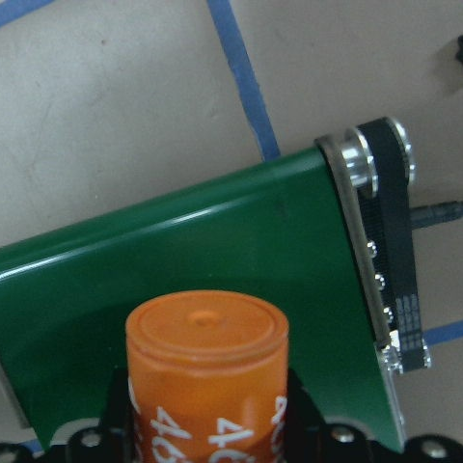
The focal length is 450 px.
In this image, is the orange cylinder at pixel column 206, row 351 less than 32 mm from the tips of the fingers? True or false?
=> False.
